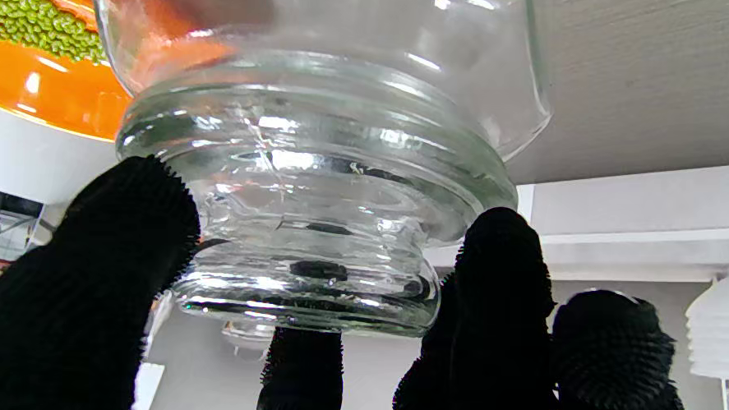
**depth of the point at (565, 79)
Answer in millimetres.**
289 mm

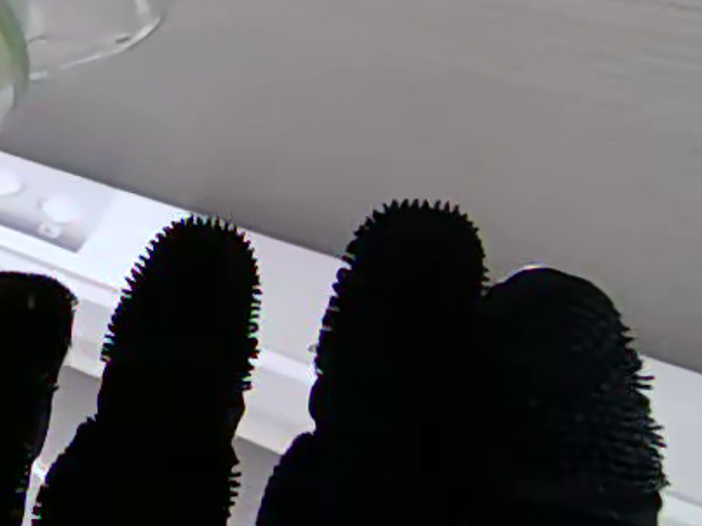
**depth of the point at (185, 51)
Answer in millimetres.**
369 mm

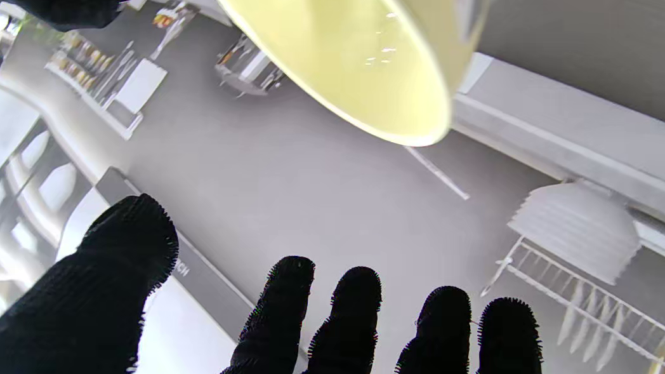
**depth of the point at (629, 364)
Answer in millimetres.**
322 mm

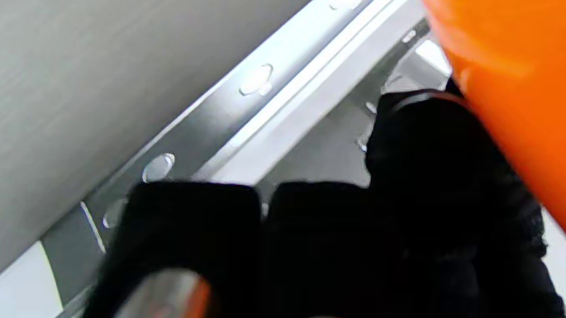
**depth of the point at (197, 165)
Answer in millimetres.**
360 mm

